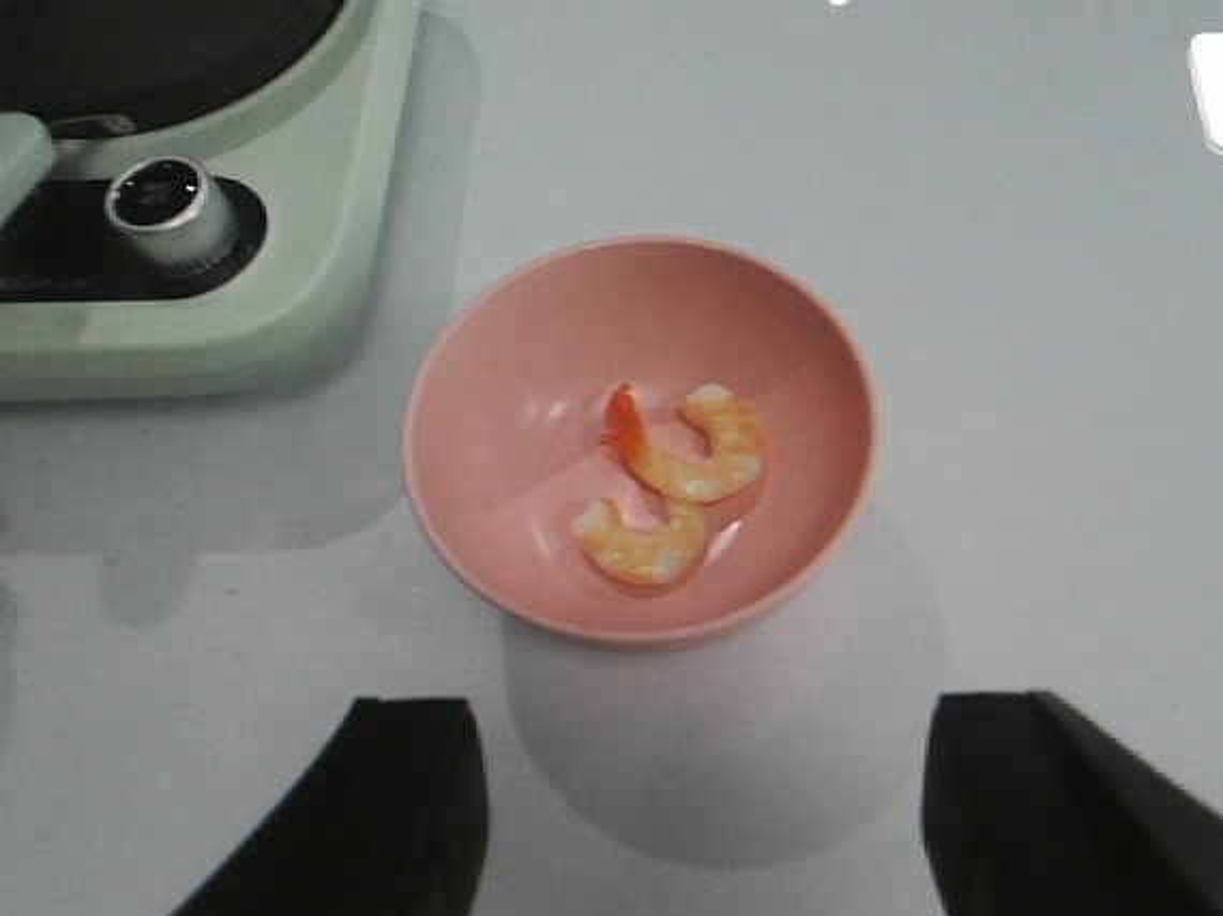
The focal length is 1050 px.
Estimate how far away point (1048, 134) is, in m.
0.421
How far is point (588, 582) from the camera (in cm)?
32.5
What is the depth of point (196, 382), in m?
0.340
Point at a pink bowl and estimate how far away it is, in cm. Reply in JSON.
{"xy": [666, 316], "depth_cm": 34.1}
